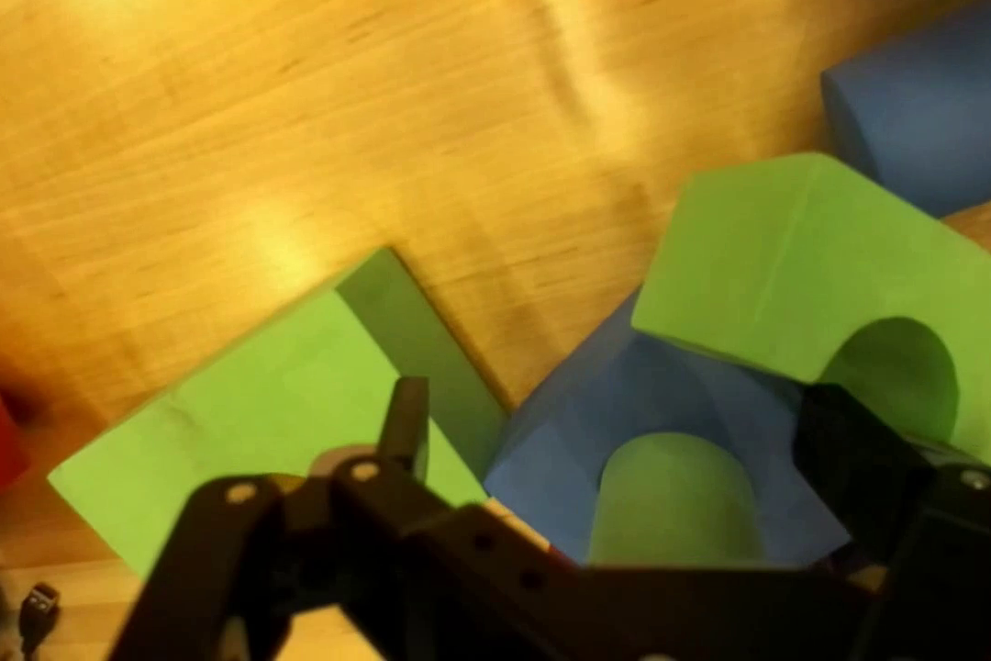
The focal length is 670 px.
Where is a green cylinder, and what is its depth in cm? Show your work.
Pixel: (678, 505)
Opposite edges: (598, 498), (754, 502)
Size in pixels = sqrt((754 - 598)^2 + (502 - 498)^2) = 156 px
True size ≈ 3.4 cm
Depth = focal length * true size / size in pixels = 670 * 3.4 / 156 = 14.6 cm
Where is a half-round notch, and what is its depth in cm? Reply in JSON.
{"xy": [904, 374], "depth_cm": 14.0}
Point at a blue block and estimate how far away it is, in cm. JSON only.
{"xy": [560, 427], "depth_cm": 17.5}
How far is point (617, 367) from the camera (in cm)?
16.4
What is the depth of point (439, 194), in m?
0.196
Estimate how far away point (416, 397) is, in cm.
14.3
